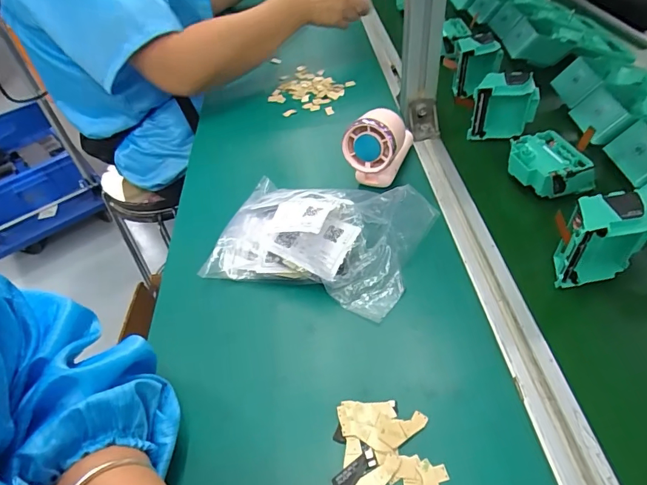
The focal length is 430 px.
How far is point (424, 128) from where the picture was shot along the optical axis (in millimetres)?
584

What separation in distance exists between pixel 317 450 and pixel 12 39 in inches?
60.58

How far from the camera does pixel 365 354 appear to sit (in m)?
0.36

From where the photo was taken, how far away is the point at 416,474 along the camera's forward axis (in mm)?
291

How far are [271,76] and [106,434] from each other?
2.065 feet

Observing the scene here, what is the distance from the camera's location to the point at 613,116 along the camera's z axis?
0.51 m

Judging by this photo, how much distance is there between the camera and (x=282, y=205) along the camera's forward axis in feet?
1.40

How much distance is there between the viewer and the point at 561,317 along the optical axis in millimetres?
405

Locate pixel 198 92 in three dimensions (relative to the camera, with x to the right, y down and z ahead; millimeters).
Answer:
(-205, -246, 711)

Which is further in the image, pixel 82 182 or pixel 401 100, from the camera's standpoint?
pixel 82 182

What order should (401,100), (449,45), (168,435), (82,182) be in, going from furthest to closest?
(82,182), (449,45), (401,100), (168,435)

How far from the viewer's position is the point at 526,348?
352 millimetres

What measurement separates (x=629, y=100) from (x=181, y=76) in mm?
630

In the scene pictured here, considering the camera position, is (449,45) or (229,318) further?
(449,45)

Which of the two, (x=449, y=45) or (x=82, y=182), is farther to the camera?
(x=82, y=182)

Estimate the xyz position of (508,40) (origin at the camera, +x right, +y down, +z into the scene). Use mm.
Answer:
(314, -344, 738)

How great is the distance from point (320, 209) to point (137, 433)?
223mm

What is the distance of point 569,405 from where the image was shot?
318 mm

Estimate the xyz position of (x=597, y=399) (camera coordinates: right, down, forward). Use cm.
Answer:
(24.2, 13.8, 38.3)

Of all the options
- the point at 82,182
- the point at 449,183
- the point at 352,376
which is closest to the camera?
the point at 352,376

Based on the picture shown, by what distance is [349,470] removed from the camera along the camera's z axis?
297 millimetres

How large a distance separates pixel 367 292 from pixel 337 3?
1.786 ft

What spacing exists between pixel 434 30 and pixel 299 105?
226mm
